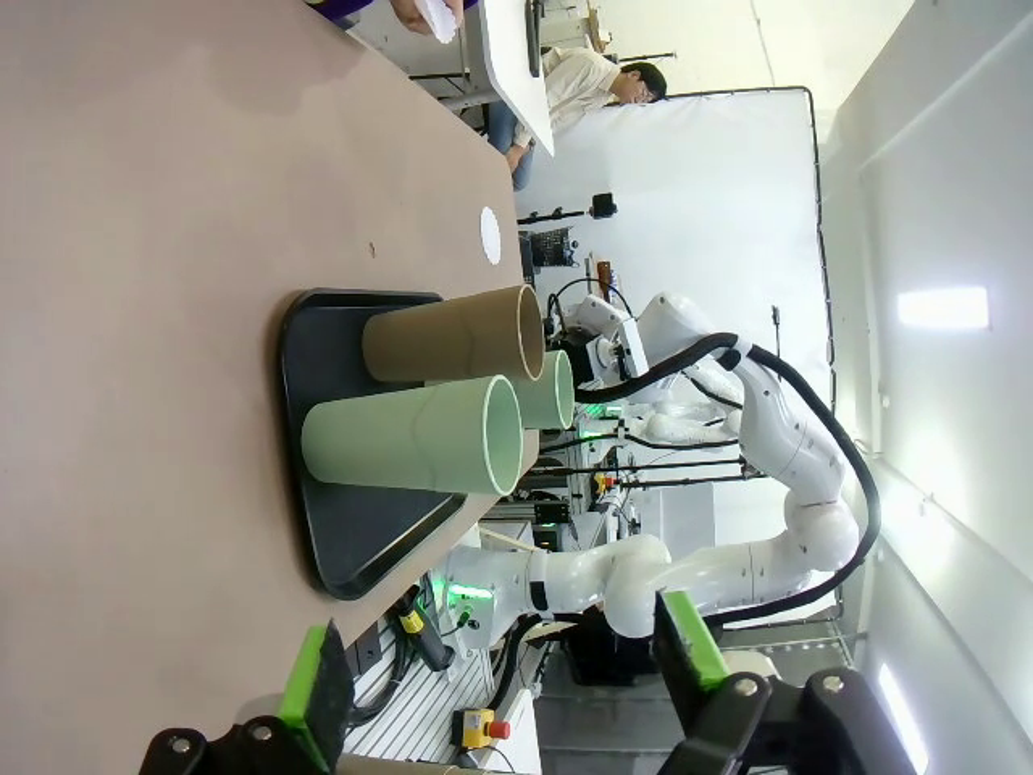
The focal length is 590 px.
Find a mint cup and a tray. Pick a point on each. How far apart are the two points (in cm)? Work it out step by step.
Mint cup: pixel (449, 436), depth ≈ 38.4 cm
Tray: pixel (360, 532), depth ≈ 52.3 cm
Offset in the image plane ≈ 13.9 cm
Depth offset = 52.3 − 38.4 = 13.9 cm
Distance = √(offset in the image plane² + depth offset²) = √(13.9² + 13.9²) = 19.7 cm
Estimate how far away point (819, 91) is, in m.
3.14
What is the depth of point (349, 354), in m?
0.51
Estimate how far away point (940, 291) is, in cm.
253.1
